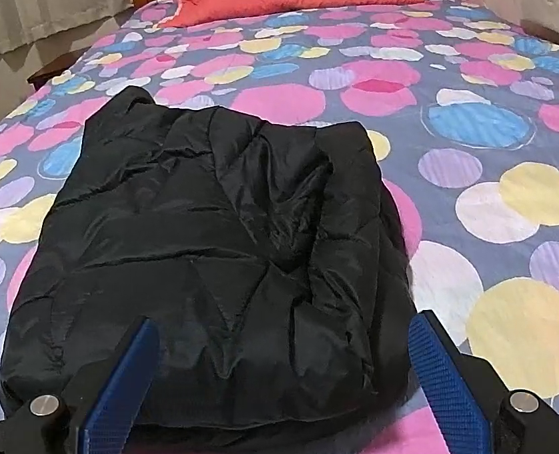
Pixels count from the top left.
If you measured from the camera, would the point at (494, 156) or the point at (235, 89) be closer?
point at (494, 156)
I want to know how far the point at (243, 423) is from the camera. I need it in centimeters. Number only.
18.6
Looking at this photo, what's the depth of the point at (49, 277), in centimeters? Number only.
24.5
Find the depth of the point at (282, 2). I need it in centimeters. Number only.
125.4
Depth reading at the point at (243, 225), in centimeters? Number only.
26.1
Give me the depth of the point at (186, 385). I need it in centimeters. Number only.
18.0
